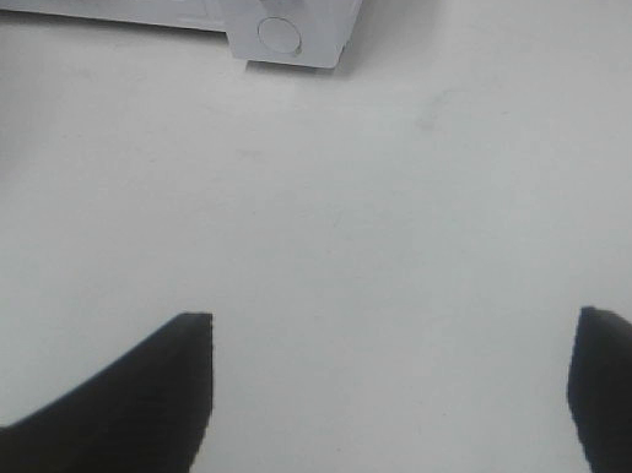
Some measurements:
Input: which vertical way in the frame should the gripper move to stay clear of the round button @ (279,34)?
Output: Down.
Input: Does the hand show up to the right of the round button in the frame? Write 1 for yes and 0 for no.
Output: 1
Input: Say the robot moves its gripper 0.6 metres forward in the direction it's pointing. Would the fingertips end up past where they'd be level with the round button? Write 1 for yes and 0 for no.
Output: 1
